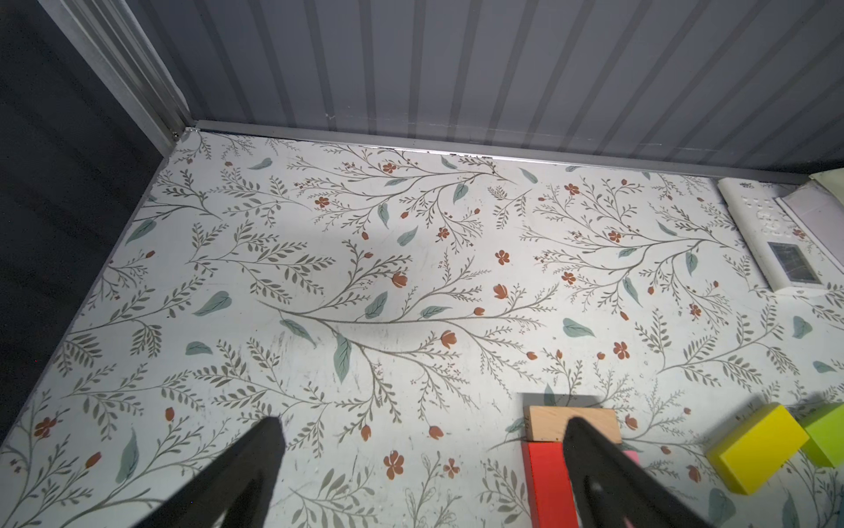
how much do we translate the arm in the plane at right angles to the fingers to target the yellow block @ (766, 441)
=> 29.4 cm right and 15.2 cm down
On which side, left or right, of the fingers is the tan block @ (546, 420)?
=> right
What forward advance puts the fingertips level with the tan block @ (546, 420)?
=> 10.0 cm
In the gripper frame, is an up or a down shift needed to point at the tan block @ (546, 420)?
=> down
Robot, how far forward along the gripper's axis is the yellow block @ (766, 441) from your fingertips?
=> 9.8 cm
